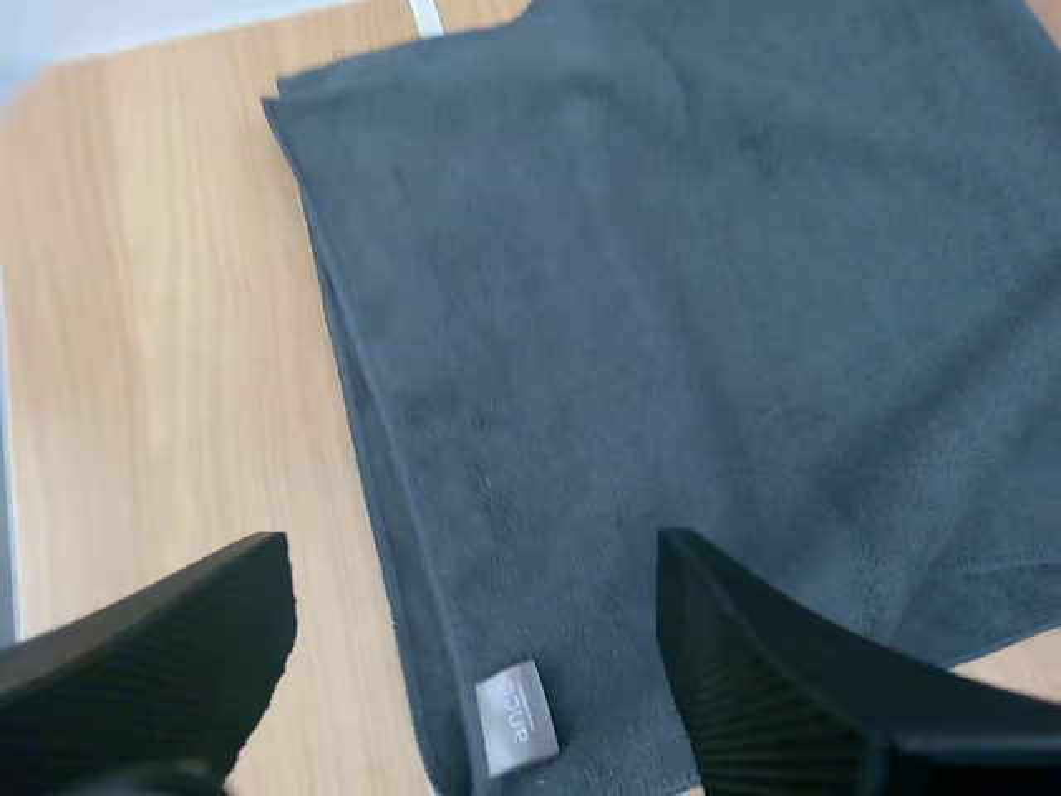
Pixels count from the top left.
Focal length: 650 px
Question: Not the length, the width: how wide is the small grey label @ <511, 718> in inches?
Answer: Around 1.1 inches across.

Question: Which of the two, the small grey label @ <511, 718> or the towel @ <697, 332>, is further from the camera?
Answer: Probably the towel.

